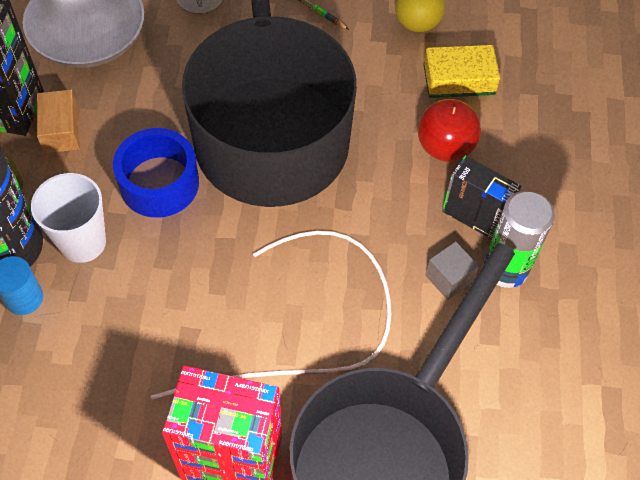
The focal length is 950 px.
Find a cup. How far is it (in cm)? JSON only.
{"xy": [69, 212], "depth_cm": 109.9}
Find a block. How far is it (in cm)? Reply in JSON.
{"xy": [57, 121], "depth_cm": 114.9}
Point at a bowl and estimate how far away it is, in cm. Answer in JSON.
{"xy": [82, 29], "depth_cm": 126.4}
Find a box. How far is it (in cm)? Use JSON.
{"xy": [223, 427], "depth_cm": 84.4}
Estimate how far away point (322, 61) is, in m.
1.167
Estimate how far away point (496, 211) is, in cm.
107.4
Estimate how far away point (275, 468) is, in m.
0.987
